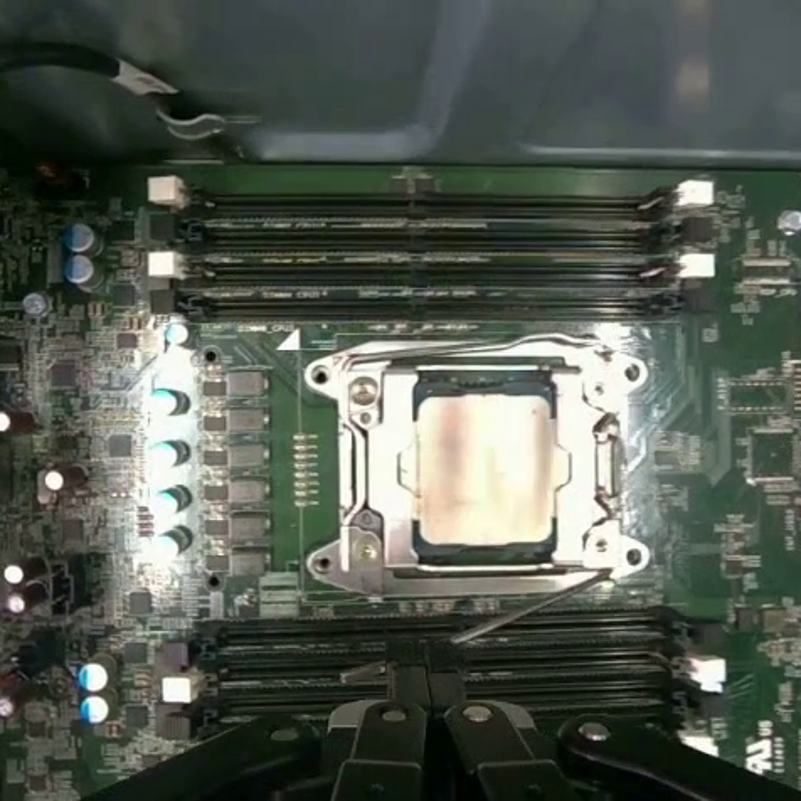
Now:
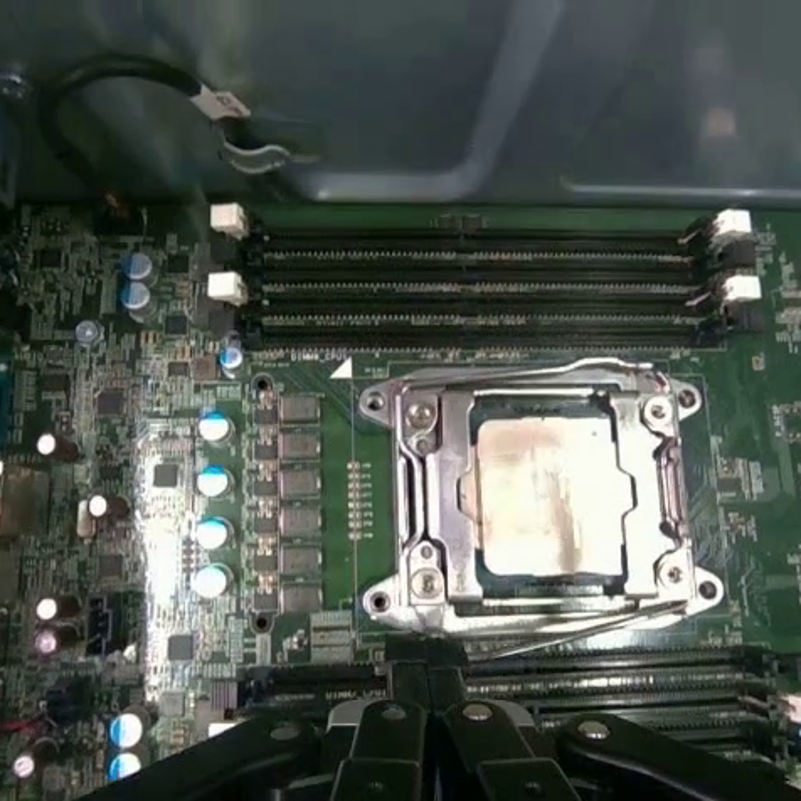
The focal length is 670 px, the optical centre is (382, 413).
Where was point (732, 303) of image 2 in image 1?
[686, 280]
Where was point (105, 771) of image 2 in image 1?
[78, 708]
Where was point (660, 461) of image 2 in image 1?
[598, 437]
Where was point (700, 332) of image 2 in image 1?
[652, 305]
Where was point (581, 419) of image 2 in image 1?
[522, 397]
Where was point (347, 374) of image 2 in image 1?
[294, 346]
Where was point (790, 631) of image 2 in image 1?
[707, 594]
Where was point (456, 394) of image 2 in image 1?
[401, 370]
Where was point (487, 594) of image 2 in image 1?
[423, 561]
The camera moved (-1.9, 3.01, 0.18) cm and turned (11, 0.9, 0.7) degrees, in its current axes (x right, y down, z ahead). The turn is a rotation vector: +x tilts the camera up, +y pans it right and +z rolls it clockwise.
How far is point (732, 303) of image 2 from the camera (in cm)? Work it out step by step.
Match in image 1: (686, 280)
Lens distortion: small
With the camera's turn undone = (686, 280) rotated by (-11, -0.9, -0.7) degrees = (667, 407)
Shift in y = 407 - 303 = 104 px
Pixels from centre = 407 - 413 = -6 px
Depth = (focal length · move down - pixels from centre · move ahead) / shift = (670 · 3.01 - (-6) · 0.18) / 104 = (2016.7 - (-1.08)) / 104 = 2017.78 / 104 = 19.4 cm
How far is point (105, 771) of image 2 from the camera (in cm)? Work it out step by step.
Match in image 1: (78, 708)
Lens distortion: small
With the camera's turn undone = (78, 708) rotated by (-11, -0.9, -0.7) degrees = (34, 886)
Shift in y = 886 - 771 = 115 px
Pixels from centre = 886 - 413 = 473 px
Depth = (focal length · move down - pixels from centre · move ahead) / shift = (670 · 3.01 - 473 · 0.18) / 115 = (2016.7 - 85.14) / 115 = 1931.56 / 115 = 16.8 cm
